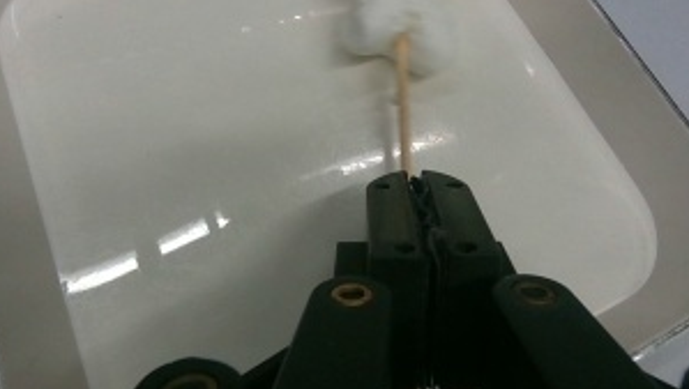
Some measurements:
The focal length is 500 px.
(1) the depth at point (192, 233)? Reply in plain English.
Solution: The range from the camera to point (192, 233) is 110 millimetres.
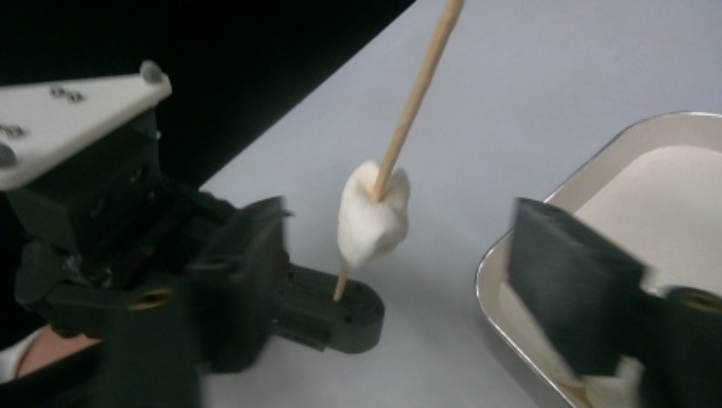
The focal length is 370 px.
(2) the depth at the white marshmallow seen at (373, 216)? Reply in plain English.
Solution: The range from the camera to the white marshmallow seen at (373, 216) is 91 millimetres.
